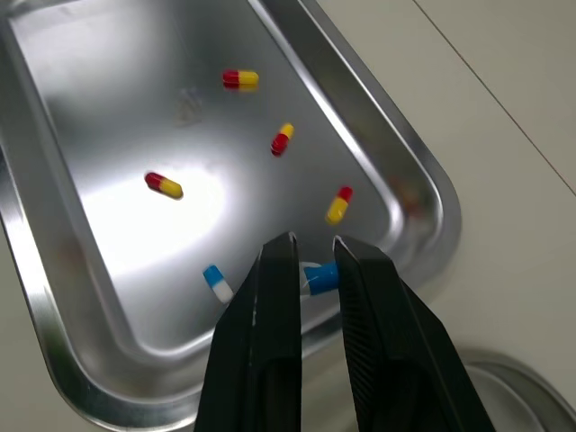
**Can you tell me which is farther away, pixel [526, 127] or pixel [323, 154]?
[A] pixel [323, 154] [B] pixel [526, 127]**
B

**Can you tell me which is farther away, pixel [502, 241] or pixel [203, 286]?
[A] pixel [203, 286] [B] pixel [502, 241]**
B

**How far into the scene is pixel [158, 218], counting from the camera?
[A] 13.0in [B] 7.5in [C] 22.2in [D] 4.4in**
B

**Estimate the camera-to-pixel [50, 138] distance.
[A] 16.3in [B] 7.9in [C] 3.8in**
B

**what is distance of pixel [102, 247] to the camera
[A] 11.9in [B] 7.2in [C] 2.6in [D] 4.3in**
B

